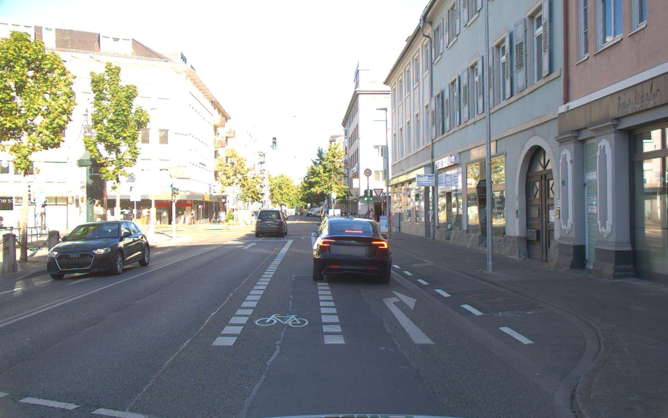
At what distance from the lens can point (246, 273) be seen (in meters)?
14.9

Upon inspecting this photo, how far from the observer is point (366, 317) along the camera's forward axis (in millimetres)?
8610

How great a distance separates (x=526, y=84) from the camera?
1701 centimetres

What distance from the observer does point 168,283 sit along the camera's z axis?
12.8 m

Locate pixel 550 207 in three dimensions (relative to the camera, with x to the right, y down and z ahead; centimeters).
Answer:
(607, 6, 1615)

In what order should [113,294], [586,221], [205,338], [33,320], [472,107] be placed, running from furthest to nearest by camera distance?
1. [472,107]
2. [586,221]
3. [113,294]
4. [33,320]
5. [205,338]

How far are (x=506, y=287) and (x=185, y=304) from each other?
247 inches

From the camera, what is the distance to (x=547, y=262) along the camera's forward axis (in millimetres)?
15803

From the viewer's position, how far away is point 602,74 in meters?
12.6

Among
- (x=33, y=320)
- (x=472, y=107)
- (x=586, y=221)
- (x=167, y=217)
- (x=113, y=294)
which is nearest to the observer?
(x=33, y=320)

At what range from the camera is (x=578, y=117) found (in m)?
13.6

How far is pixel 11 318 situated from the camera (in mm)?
9160

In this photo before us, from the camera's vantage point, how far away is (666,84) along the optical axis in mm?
10091

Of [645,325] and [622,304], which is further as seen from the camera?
[622,304]

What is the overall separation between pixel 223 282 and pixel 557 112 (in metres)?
9.52

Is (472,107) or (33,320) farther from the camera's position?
(472,107)

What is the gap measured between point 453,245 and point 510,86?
848 cm

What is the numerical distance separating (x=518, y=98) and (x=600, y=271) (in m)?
6.83

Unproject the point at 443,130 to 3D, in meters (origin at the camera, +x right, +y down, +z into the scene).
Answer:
(5.06, -3.47, 27.41)

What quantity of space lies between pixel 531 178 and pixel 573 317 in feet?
32.6

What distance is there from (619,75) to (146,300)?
34.5 ft

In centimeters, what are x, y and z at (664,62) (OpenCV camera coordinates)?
(595, -250, 1029)

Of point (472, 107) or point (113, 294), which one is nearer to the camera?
point (113, 294)
